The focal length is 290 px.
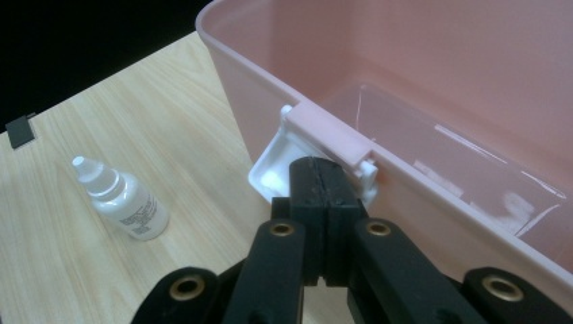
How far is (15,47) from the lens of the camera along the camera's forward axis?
367 mm

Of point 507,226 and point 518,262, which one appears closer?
point 518,262

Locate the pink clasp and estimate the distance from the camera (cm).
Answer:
(329, 132), 9.5 cm

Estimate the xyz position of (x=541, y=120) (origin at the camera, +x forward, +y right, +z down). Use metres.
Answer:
(0.203, 0.177, -0.029)

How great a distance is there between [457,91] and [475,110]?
20 millimetres

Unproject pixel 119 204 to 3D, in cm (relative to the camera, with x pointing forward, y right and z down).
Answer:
(18.6, -10.6, 2.7)

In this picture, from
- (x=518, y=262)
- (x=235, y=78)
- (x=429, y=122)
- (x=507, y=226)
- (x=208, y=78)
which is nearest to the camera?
(x=518, y=262)

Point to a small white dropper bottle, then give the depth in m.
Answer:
[120,199], 0.186 m

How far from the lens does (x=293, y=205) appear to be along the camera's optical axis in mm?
74

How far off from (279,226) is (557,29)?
0.211 metres

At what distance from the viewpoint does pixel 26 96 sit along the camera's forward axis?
0.380m

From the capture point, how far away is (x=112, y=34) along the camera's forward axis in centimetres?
40.6

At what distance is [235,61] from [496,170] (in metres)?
0.220

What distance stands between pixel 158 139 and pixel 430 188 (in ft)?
0.868

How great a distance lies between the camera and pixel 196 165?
26.0cm

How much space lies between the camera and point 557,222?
200mm

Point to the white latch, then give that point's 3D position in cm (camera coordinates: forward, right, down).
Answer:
(277, 173), at (10.5, -0.3, 0.4)

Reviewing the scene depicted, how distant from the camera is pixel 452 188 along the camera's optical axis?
222mm

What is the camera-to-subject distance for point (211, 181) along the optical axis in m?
0.249

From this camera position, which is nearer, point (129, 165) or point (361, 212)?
point (361, 212)
